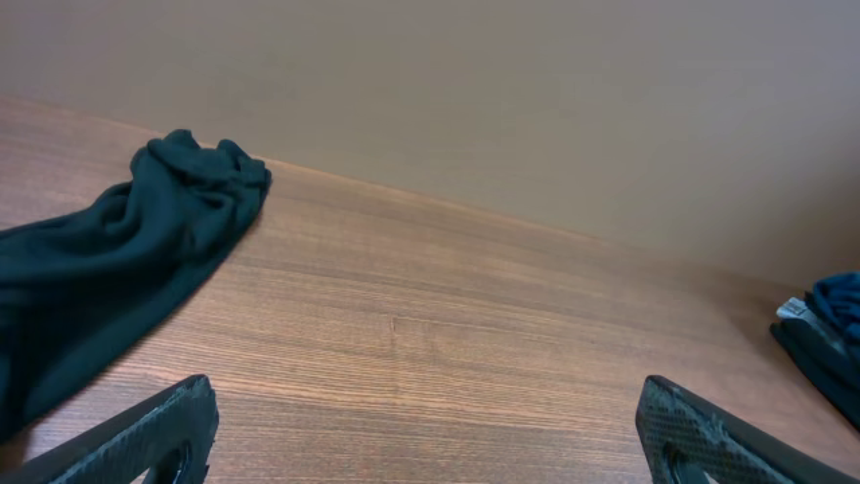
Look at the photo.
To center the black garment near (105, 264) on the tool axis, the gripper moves 208mm to the left and 62mm down.
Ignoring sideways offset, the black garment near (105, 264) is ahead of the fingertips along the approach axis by 171mm.
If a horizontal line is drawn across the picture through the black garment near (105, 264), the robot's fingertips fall below it.
